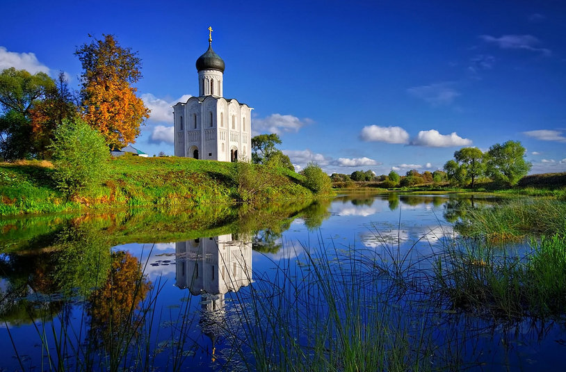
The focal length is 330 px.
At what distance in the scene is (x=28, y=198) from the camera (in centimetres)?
1499

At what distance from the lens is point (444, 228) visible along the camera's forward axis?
35.2 feet

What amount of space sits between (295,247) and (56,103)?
24608 millimetres

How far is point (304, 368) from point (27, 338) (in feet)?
10.2

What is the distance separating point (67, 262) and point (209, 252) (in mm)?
2839

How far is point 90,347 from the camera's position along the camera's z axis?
7.97ft

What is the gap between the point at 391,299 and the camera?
4395mm

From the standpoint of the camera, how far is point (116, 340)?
136 inches

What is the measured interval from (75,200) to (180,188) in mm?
6758

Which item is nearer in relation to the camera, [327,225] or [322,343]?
[322,343]

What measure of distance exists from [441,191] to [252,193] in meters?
33.4

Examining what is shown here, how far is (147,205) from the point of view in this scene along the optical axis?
64.0 ft

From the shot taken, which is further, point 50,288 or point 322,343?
point 50,288

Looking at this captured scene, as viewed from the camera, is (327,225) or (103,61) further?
(103,61)

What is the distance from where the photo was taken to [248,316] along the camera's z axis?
371 cm

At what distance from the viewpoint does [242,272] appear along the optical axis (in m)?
6.12

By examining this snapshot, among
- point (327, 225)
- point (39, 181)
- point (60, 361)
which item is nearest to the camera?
point (60, 361)

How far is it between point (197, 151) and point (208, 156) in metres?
2.50

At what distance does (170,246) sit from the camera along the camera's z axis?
336 inches

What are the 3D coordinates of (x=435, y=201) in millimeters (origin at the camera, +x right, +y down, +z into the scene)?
(11533, 1208, 25031)

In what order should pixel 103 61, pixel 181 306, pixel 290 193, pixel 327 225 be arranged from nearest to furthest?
pixel 181 306 < pixel 327 225 < pixel 103 61 < pixel 290 193

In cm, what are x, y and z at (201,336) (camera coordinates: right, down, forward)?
(-87, 162, 357)

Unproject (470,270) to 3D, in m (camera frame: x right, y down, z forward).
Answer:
(2.54, 1.14, 4.49)
